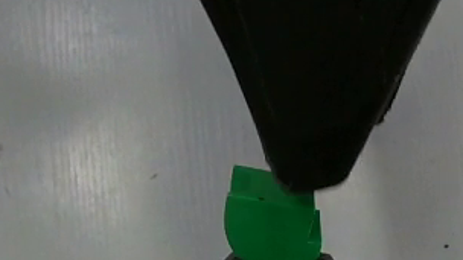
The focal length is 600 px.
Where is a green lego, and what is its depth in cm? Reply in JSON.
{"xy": [274, 234], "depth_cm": 13.6}
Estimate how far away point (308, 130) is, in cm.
10.6
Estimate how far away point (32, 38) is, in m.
0.321
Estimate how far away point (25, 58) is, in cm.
32.0
